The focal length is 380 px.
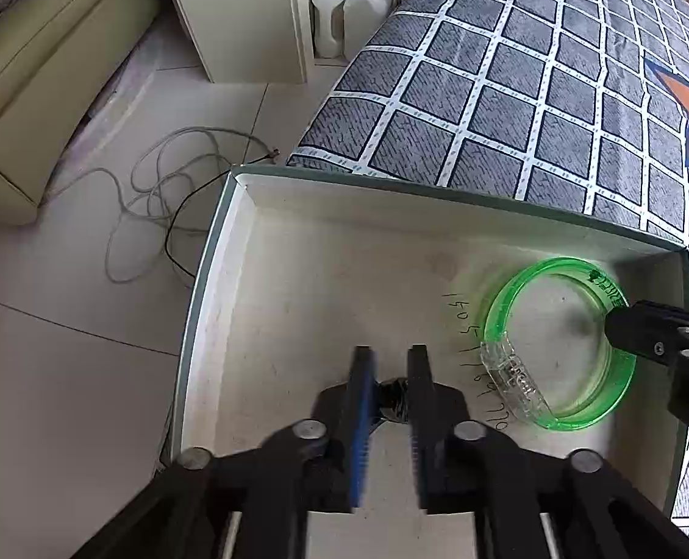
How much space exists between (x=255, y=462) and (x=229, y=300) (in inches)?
4.03

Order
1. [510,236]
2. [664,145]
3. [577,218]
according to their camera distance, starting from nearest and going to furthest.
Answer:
[577,218], [510,236], [664,145]

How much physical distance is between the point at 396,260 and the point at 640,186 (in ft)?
0.532

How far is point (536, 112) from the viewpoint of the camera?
0.610 ft

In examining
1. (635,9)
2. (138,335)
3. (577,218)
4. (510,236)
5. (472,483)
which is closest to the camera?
(472,483)

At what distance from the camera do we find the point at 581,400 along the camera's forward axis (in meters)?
0.144

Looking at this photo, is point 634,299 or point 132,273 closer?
point 634,299

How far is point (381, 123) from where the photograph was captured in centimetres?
18.5

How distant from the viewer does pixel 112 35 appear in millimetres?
656

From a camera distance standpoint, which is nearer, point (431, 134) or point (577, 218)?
point (577, 218)

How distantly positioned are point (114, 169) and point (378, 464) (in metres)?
0.998

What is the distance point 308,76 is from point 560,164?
852 millimetres

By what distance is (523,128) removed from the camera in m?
0.184

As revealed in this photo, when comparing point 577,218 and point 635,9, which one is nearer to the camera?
point 577,218

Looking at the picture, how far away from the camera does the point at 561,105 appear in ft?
0.611

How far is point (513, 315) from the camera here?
0.510 ft

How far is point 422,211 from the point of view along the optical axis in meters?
0.151

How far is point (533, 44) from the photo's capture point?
0.639 feet

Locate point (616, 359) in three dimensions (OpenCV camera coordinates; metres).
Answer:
(0.127, 0.040, 0.141)

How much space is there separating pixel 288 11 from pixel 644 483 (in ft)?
2.881

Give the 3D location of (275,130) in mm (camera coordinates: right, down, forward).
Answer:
(-170, -351, 837)

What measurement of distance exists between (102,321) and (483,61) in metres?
0.894

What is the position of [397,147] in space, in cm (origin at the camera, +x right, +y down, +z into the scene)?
(2.6, -6.7, 18.2)
